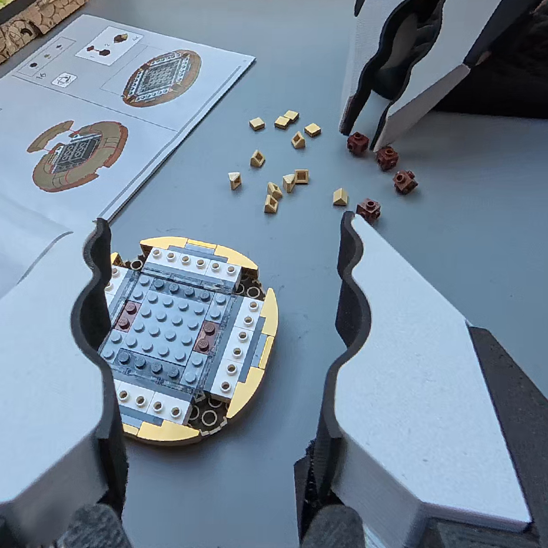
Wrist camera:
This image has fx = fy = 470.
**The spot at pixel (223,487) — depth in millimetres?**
Roughly 194 millimetres.

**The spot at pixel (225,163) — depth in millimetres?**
Roughly 298 millimetres.

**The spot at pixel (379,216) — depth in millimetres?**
Roughly 273 millimetres.

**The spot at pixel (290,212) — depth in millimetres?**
Roughly 275 millimetres.

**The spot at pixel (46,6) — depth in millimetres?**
Roughly 379 millimetres.

